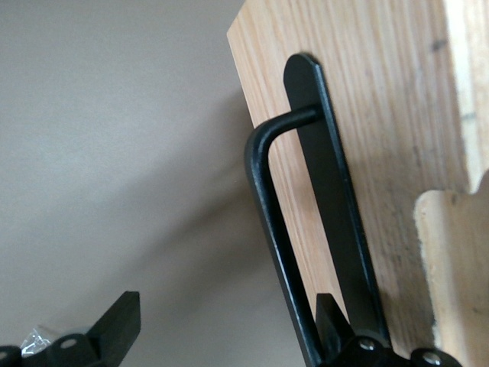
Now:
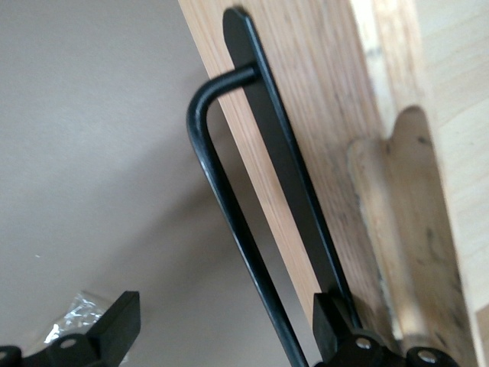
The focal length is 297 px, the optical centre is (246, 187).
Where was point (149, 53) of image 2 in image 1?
[135, 89]
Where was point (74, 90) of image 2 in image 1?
[55, 120]
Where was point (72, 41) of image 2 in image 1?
[59, 73]
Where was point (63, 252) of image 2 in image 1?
[23, 283]
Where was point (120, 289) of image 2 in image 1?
[81, 325]
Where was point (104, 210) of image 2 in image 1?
[73, 241]
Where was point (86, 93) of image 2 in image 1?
[67, 124]
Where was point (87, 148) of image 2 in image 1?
[62, 178]
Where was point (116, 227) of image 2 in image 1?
[84, 260]
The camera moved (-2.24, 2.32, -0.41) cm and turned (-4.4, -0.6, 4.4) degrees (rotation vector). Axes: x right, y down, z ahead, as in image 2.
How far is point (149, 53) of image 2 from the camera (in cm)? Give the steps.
Same point in image 1: (135, 89)
Lens distortion: small
With the camera's turn undone = (135, 89) rotated by (4.4, 0.6, -4.4) degrees = (127, 73)
Parallax in x = 127 - 149 = -22 px
Pixels from centre = 127 - 246 = -119 px
Depth = (focal length × move right - pixels from centre × move ahead) / parallax = (297 × (-2.24) - (-119) × (-0.41)) / (-22) = (-665.28 - 48.79) / (-22) = -714.07 / (-22) = 32.5 cm
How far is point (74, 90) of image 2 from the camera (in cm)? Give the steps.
Same point in image 1: (55, 120)
Lens distortion: small
With the camera's turn undone = (55, 120) rotated by (4.4, 0.6, -4.4) degrees = (50, 111)
Parallax in x = 50 - 74 = -24 px
Pixels from centre = 50 - 246 = -196 px
Depth = (focal length × move right - pixels from centre × move ahead) / parallax = (297 × (-2.24) - (-196) × (-0.41)) / (-24) = (-665.28 - 80.36) / (-24) = -745.64 / (-24) = 31.1 cm
